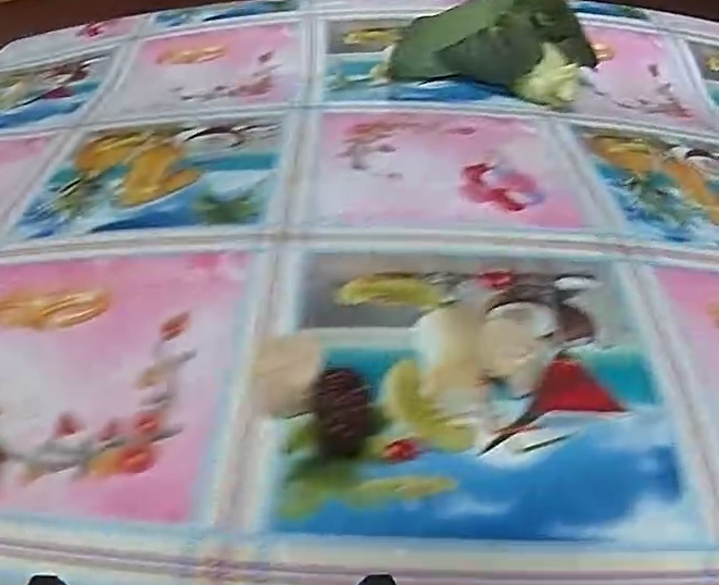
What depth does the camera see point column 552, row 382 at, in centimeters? 20.8 centimeters
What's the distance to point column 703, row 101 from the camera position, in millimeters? 433 millimeters
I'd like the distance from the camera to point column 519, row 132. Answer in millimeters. 364 millimeters
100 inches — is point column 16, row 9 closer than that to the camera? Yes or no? yes
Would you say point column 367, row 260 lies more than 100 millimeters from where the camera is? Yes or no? yes
